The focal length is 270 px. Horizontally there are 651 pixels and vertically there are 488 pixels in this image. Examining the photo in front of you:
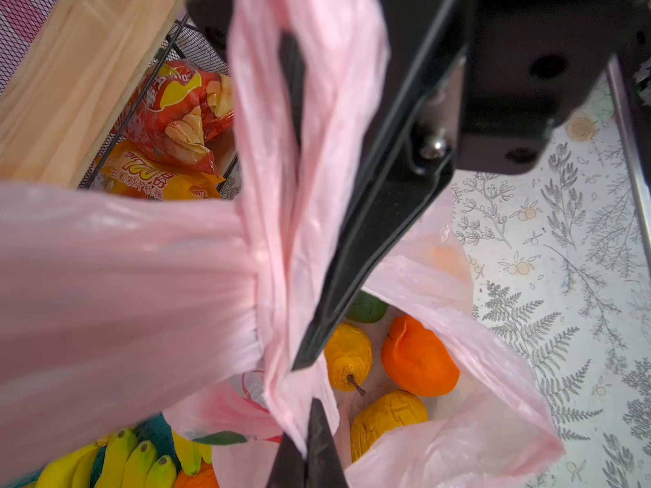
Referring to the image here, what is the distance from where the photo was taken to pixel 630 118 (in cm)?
32.0

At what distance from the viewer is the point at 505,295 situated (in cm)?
30.5

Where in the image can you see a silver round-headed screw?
(432, 147)

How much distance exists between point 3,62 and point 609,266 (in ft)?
2.544

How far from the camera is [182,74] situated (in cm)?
29.6

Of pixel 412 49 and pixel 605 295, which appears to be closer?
pixel 412 49

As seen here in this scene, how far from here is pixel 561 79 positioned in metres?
0.069

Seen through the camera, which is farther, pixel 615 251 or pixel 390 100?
pixel 615 251

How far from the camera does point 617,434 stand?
26.5cm

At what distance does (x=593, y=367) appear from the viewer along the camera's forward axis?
0.279 metres

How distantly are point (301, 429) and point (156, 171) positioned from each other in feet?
1.064

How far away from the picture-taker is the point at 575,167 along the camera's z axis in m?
0.319

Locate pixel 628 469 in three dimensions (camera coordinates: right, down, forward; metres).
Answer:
(0.276, 0.192, 0.258)

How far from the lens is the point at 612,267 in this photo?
294 millimetres

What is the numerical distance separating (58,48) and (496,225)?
49.3 cm

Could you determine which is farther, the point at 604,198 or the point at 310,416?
the point at 604,198

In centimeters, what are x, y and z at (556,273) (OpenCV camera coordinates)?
(24.1, 3.0, 30.1)

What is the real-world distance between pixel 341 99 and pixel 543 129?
64 millimetres
